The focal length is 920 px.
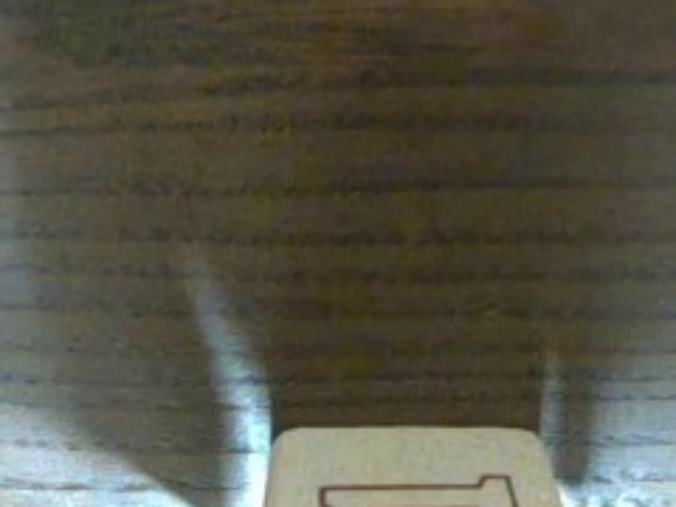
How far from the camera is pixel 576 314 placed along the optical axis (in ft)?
0.311

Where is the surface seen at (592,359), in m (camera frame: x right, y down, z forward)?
(0.027, 0.011, 0.097)

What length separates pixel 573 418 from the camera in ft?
0.326

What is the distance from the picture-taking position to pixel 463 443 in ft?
0.314

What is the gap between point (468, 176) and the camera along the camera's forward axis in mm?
89

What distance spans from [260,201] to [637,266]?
39mm

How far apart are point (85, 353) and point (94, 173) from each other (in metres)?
0.020

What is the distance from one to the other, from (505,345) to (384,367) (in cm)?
1.3

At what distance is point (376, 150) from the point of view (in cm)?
8.9

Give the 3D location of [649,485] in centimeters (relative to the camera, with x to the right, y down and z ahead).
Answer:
(3.6, 2.7, 10.3)

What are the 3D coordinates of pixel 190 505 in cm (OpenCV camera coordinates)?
(-1.6, 2.8, 10.4)

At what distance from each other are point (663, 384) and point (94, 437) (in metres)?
0.062

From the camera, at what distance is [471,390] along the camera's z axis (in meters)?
0.098

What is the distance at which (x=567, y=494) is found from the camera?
10.3 cm

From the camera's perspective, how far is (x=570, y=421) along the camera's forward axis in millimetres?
100

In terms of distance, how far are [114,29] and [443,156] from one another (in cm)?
3.3

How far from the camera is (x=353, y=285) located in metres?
0.094
